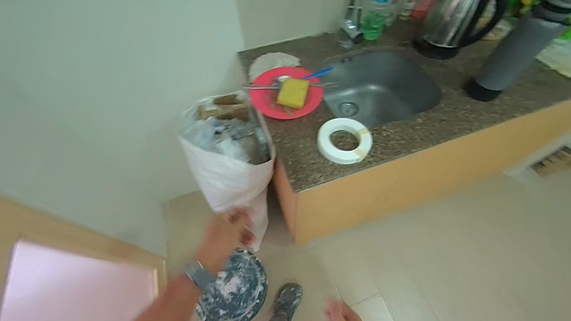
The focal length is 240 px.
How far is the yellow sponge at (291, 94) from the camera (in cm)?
73.2
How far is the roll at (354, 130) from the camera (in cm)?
66.3
